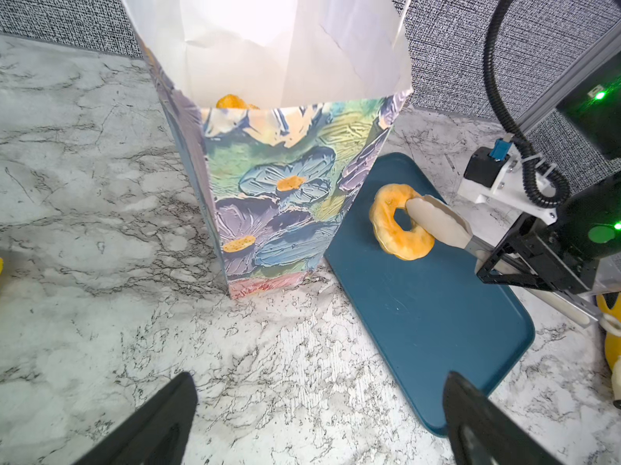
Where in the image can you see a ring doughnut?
(397,229)

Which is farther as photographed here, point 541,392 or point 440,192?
point 440,192

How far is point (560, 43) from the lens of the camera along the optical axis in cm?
57.5

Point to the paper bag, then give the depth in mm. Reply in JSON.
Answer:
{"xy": [287, 193], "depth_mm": 172}

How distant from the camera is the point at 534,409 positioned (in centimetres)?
36.1

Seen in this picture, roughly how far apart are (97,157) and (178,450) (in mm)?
417

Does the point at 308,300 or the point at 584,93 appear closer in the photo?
the point at 584,93

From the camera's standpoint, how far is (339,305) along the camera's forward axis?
0.362m

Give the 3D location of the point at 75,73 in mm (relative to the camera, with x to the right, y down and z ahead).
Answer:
(-370, -235, 426)

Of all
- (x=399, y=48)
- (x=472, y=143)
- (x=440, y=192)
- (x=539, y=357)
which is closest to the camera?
(x=399, y=48)

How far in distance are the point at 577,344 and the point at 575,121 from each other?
0.421 meters

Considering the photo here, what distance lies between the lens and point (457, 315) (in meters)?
0.392

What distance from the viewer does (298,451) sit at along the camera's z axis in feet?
0.914

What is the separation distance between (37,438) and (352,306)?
0.341 metres

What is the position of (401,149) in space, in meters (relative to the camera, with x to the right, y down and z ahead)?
(0.192, -0.162, 0.541)

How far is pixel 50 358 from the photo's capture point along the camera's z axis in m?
0.267

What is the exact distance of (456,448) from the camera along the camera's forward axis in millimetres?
80

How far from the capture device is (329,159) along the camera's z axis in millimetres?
155

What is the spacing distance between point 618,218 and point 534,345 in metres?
0.297
